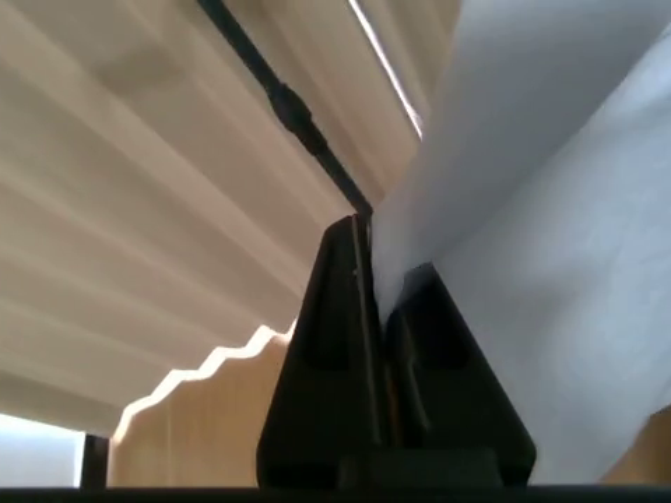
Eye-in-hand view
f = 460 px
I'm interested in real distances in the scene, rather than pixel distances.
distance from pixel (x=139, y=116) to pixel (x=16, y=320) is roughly sixty-three centimetres
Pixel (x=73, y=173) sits eighty-one centimetres from the camera.
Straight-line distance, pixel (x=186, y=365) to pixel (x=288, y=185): seventy-six centimetres.
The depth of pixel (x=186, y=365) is one hundred forty centimetres.
